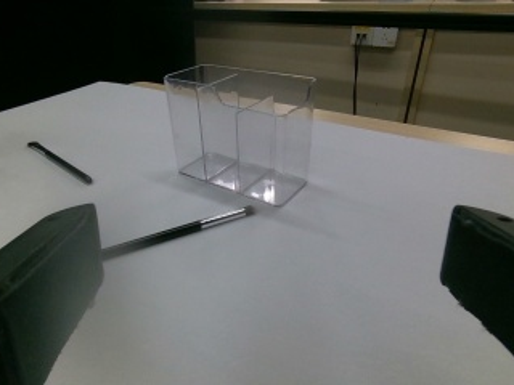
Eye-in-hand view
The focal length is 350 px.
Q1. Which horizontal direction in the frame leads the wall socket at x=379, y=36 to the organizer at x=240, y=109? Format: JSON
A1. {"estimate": "left"}

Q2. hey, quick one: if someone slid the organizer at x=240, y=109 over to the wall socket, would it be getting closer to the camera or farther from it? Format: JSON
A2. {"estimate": "farther"}

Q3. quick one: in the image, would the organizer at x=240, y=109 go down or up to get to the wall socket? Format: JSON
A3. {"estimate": "up"}

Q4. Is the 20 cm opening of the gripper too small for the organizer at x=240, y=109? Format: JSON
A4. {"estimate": false}

